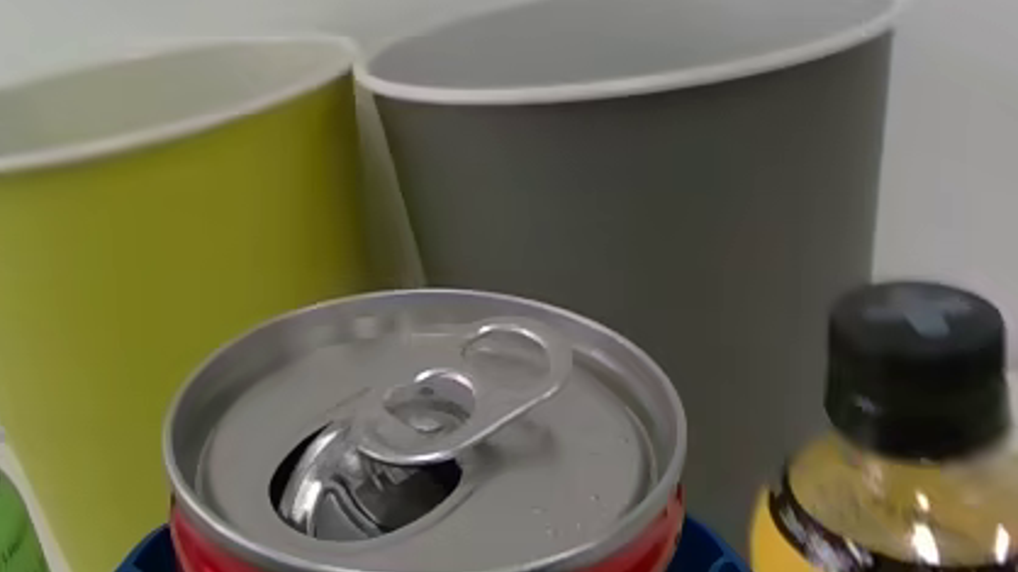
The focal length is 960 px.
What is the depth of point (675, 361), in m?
0.318
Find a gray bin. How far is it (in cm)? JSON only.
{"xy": [714, 178], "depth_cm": 29.0}
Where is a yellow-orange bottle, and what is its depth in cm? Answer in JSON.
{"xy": [890, 568], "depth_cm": 16.7}
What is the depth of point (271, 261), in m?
0.359
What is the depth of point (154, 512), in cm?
37.5
